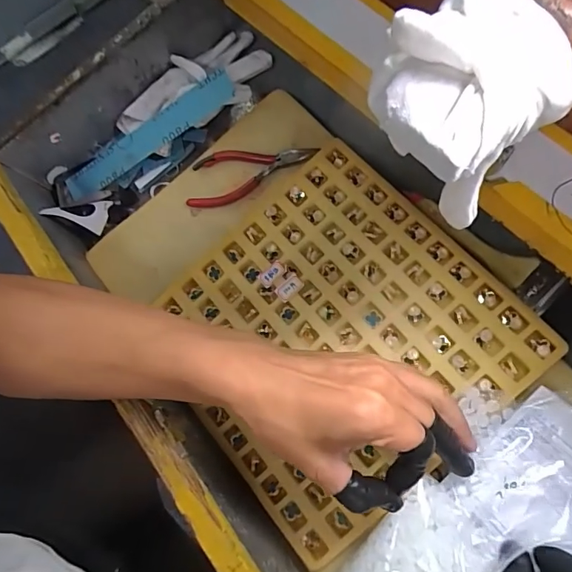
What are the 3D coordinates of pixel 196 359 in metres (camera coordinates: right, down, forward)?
(-0.056, 0.047, 0.291)

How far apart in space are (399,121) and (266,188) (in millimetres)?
255

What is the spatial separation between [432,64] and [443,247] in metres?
0.211

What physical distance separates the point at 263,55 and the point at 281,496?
16.93 inches

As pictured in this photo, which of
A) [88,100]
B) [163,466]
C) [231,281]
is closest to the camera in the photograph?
[163,466]

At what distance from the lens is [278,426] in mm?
277

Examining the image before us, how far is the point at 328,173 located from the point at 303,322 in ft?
0.451

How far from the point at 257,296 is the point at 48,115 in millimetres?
268

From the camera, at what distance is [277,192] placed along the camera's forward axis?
16.73 inches

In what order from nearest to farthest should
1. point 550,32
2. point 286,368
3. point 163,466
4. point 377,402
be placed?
point 550,32 < point 377,402 < point 286,368 < point 163,466

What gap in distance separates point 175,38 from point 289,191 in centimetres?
20.2

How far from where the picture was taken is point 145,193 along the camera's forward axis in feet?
1.611

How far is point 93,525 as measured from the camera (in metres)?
0.484

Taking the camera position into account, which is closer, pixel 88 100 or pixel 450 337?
pixel 450 337

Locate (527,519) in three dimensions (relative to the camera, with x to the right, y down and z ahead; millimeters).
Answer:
(165, 159, 310)

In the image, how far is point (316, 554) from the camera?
0.349 meters

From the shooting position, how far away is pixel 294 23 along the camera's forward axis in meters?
0.334

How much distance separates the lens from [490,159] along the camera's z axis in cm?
20.0

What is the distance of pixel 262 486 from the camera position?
36.9 cm

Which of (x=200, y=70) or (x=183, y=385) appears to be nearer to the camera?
(x=183, y=385)

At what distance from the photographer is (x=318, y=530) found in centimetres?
35.2

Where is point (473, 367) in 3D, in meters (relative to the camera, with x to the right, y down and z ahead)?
(0.144, 0.062, 0.350)

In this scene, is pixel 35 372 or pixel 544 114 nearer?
pixel 544 114
